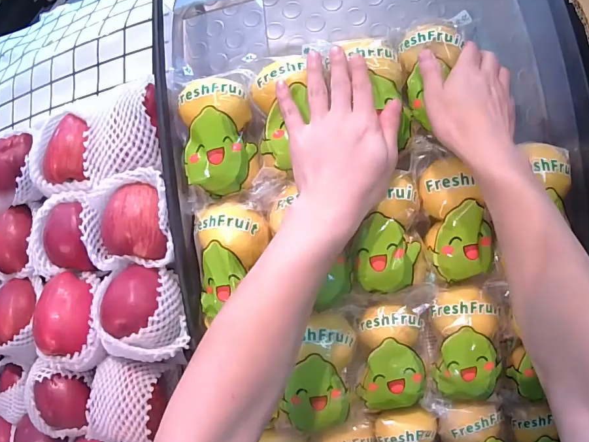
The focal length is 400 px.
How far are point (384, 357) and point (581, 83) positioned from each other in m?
0.33

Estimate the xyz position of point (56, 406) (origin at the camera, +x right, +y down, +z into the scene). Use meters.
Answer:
(-0.267, 0.189, 0.349)

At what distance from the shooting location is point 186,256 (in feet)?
1.25

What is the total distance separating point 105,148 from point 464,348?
407 millimetres

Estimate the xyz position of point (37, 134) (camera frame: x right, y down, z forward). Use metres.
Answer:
(-0.301, -0.110, 0.395)

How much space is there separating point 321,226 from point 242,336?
0.334ft

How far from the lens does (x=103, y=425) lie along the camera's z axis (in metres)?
0.33

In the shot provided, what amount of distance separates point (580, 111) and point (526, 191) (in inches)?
4.98

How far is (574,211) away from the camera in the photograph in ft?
1.05

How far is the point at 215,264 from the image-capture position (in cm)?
37.2

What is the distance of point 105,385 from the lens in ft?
1.13

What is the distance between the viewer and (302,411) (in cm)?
36.3

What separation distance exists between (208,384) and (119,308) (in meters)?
0.15

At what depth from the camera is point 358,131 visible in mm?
332

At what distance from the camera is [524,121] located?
38.7cm

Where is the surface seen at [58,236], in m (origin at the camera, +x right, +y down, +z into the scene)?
(-0.253, 0.009, 0.378)

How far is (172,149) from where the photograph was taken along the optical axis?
1.241ft

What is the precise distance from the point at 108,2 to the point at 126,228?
0.36m
